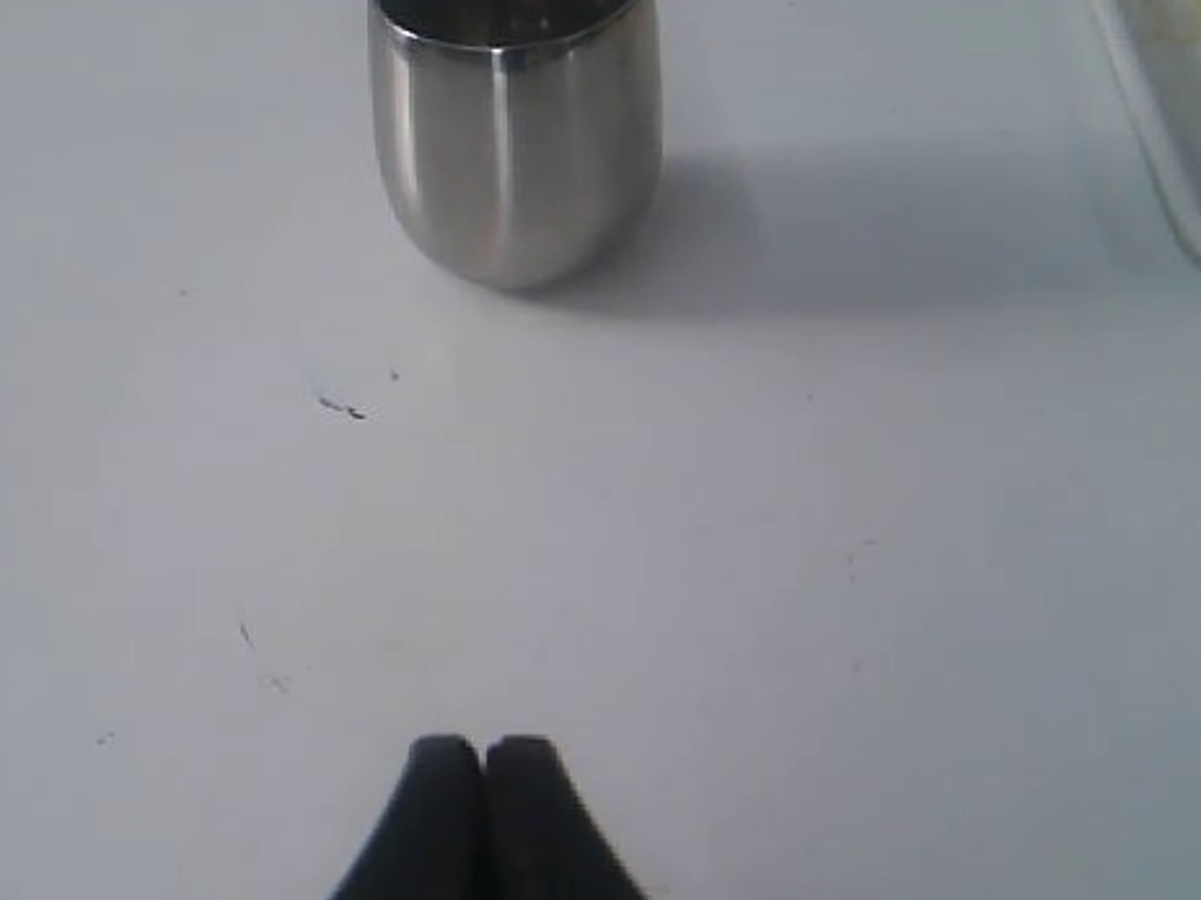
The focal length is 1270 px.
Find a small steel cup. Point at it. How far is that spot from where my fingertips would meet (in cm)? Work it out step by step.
Where the fingertips would meet: pixel (479, 830), depth ~ 12.0 cm
Small steel cup: pixel (513, 63), depth ~ 28.4 cm
Ahead = object depth - fingertip depth = 28.4 - 12.0 = 16.4 cm
Right of the fingertips ~ 1.0 cm
Down from the fingertips ~ -12.7 cm
Total distance = sqrt(ahead**2 + right**2 + down**2) = sqrt(16.4**2 + 1.0**2 + (-12.7)**2) = 20.8 cm
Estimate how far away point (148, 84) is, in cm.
44.2
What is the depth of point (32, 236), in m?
0.386
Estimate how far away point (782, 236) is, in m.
0.353
